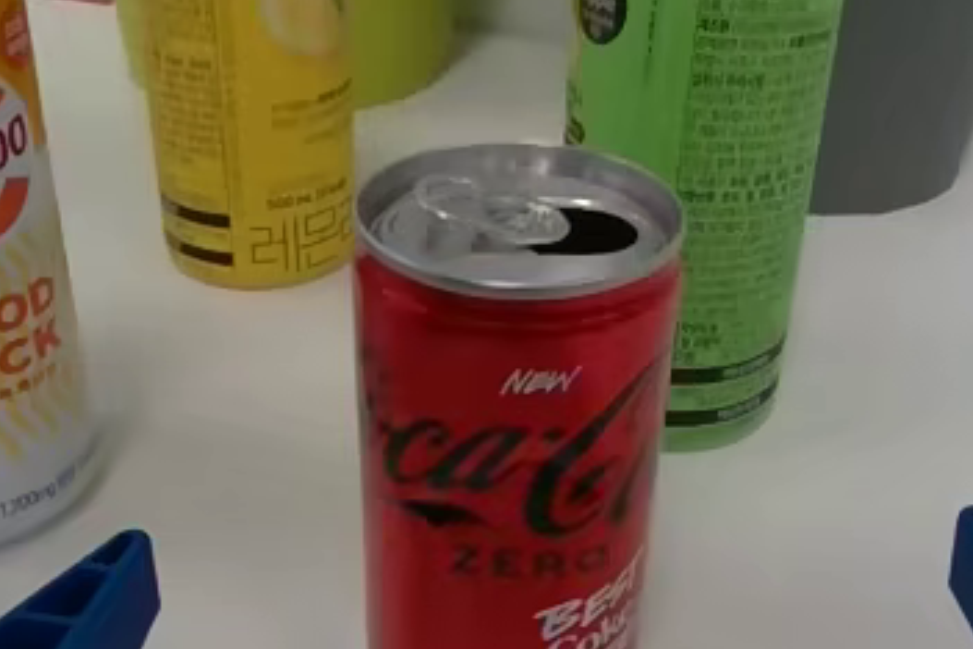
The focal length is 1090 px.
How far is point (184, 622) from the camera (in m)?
0.23
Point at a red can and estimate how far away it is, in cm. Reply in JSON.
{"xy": [516, 353], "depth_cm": 15.4}
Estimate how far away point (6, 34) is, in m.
0.20
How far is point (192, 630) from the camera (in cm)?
22.4
